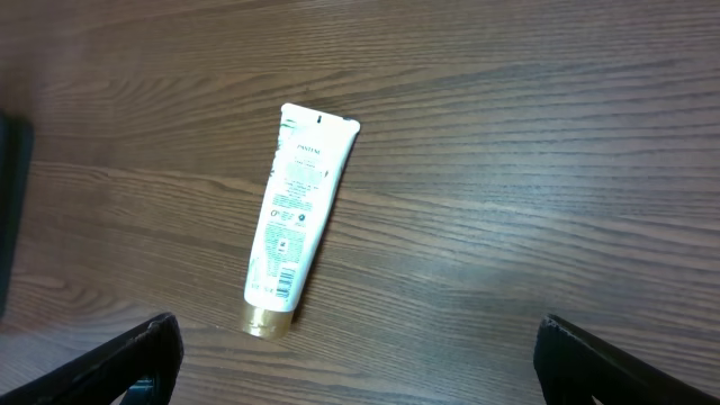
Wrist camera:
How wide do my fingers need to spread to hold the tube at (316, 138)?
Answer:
5.9 cm
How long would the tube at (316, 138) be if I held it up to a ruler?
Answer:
21.5 cm
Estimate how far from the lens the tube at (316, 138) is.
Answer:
34.6 cm
